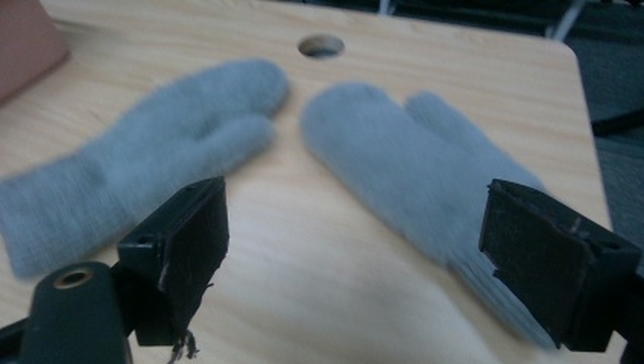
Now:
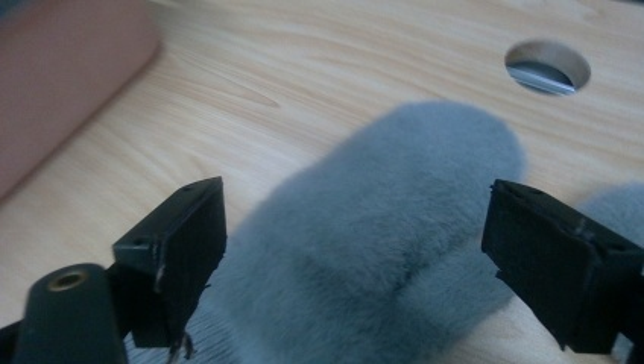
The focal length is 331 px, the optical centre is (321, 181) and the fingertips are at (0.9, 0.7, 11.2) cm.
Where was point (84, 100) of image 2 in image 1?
[6, 81]
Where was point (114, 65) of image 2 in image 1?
[30, 60]
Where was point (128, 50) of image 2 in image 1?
[41, 51]
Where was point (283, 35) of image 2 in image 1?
[159, 43]
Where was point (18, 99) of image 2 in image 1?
out of view
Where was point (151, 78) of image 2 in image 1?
[60, 72]
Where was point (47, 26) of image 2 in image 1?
out of view
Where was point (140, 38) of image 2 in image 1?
[50, 44]
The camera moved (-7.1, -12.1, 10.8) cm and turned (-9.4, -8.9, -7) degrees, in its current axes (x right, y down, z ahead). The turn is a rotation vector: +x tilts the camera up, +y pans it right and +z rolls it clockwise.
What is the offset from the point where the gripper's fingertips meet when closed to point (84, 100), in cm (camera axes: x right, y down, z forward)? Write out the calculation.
Match in image 1: (6, 81)
Lens distortion: small
With the camera's turn undone = (6, 81) rotated by (9.4, 8.9, 7) degrees = (91, 1)
Parallax in y = 1 - 100 = -99 px
Pixels from centre = 1 - 181 = -180 px
Depth = (focal length * move down - pixels from centre * move ahead) / parallax = (331 * (-12.1) - (-180) * 10.8) / (-99) = (-4005.1 - (-1944)) / (-99) = -2061.1 / (-99) = 20.8 cm
Right of the camera: about -15.0 cm
Down from the camera: about -5.2 cm
Offset = (right, down, depth) - fingertips = (-15.0, -5.2, 20.8) - (0.9, 0.7, 11.2) = (-15.9, -5.9, 9.6) cm
Between the fingers? no
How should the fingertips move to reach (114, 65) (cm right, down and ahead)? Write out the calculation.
Match in image 1: (30, 60)
Lens distortion: small
With the camera's turn undone = (30, 60) rotated by (9.4, 8.9, 7) degrees = (111, -19)
Parallax in y = -19 - 65 = -84 px
Pixels from centre = -19 - 181 = -200 px
Depth = (focal length * move down - pixels from centre * move ahead) / parallax = (331 * (-12.1) - (-200) * 10.8) / (-84) = (-4005.1 - (-2160)) / (-84) = -1845.1 / (-84) = 22.0 cm
Right of the camera: about -13.9 cm
Down from the camera: about -7.8 cm
Offset = (right, down, depth) - fingertips = (-13.9, -7.8, 22.0) - (0.9, 0.7, 11.2) = (-14.8, -8.5, 10.8) cm
Between the fingers? no
